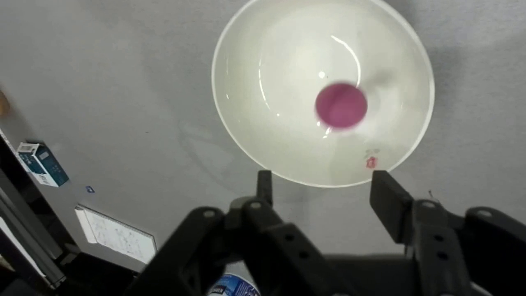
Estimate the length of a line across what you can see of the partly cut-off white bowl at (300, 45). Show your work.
Physical span ≈ 17.8 cm
Edges: (213, 93), (434, 93)
Span in pixels = 434 − 213 = 221 px
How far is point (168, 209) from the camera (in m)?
0.561
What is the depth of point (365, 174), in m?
0.266
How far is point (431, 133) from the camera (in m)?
0.296
